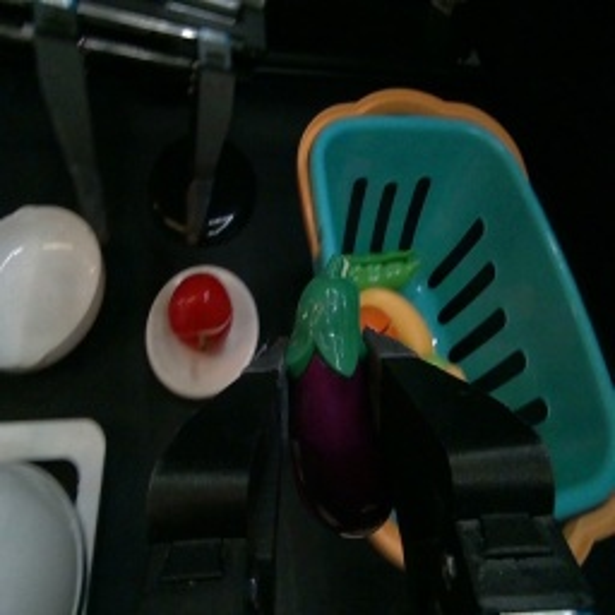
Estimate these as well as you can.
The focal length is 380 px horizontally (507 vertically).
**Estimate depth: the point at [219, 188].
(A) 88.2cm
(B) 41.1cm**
B

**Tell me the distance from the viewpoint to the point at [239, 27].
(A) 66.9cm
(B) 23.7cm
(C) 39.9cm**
B

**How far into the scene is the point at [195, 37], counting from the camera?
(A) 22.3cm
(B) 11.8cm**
A

